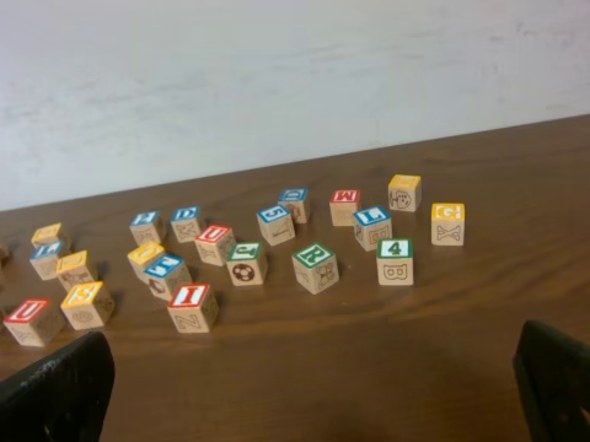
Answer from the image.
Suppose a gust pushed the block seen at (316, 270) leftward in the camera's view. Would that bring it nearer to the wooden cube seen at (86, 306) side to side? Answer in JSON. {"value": "yes"}
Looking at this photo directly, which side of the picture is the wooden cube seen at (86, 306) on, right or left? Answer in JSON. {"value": "left"}
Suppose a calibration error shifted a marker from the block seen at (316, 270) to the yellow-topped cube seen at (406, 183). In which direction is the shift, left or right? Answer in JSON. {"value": "right"}
